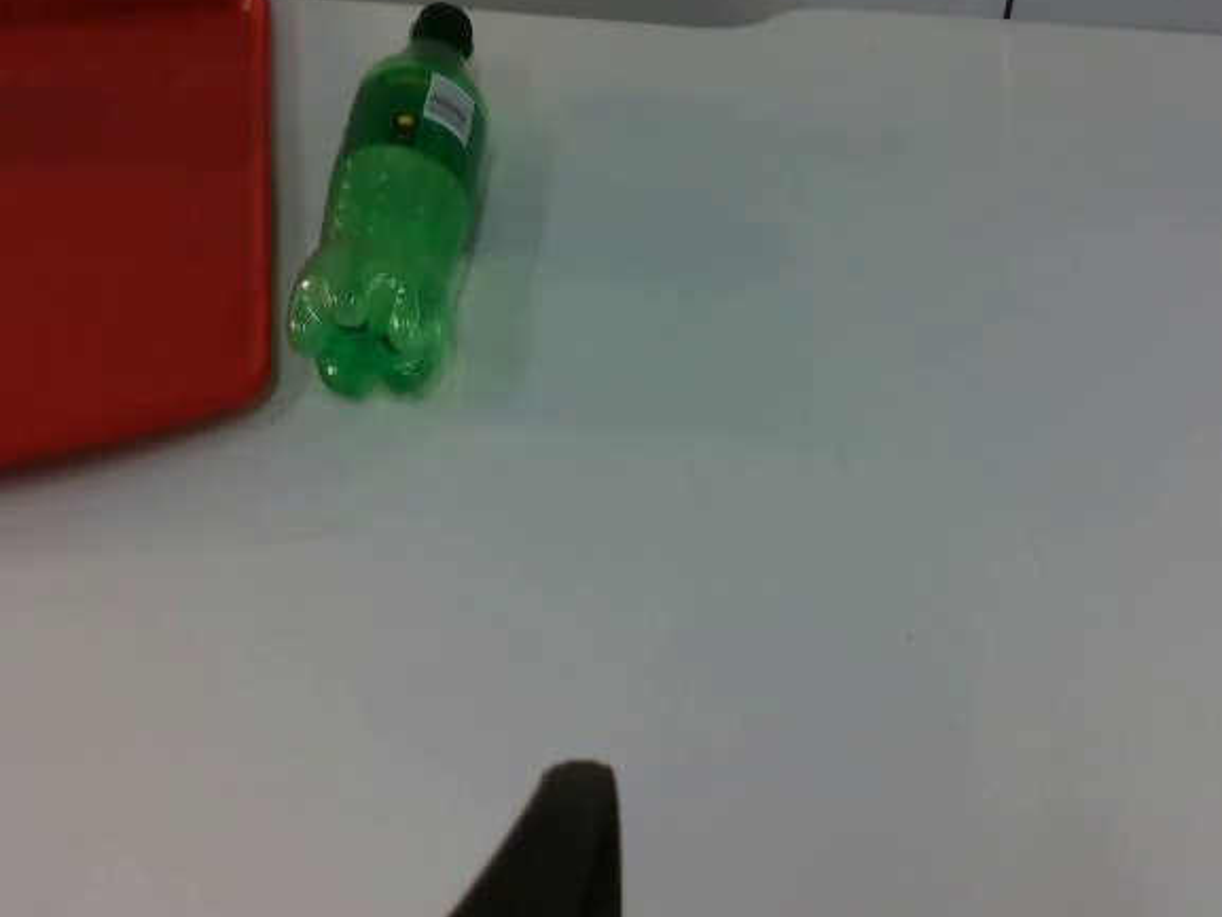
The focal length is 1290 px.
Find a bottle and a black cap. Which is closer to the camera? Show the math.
Bottle: at (373, 299), depth: about 49.3 cm
Black cap: at (445, 24), depth: about 63.3 cm
Depths: 49.3 < 63.3
Closer to the camera: bottle
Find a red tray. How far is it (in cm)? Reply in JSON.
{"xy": [134, 51], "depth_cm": 68.7}
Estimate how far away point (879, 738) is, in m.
0.42
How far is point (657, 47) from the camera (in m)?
0.69
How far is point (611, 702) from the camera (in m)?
0.43
